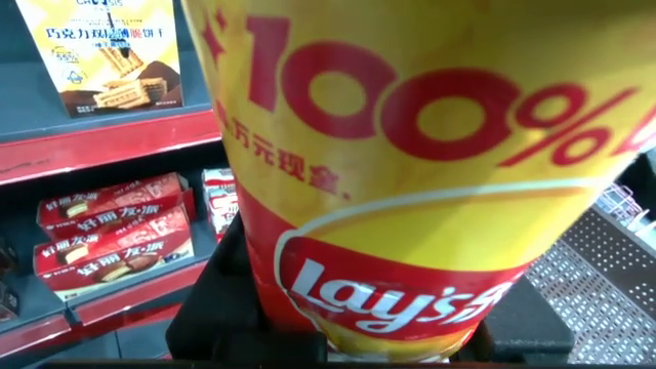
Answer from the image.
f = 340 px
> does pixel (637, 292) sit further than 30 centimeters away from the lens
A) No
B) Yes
B
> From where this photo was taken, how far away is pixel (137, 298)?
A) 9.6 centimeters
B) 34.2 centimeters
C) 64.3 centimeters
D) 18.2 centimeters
C
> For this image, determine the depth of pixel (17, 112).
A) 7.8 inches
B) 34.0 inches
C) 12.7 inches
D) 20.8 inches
C
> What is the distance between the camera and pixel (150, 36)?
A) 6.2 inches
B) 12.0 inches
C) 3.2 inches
B
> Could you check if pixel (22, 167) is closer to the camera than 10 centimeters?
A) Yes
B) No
B
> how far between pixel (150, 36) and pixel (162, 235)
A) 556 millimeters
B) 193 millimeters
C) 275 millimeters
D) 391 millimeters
D
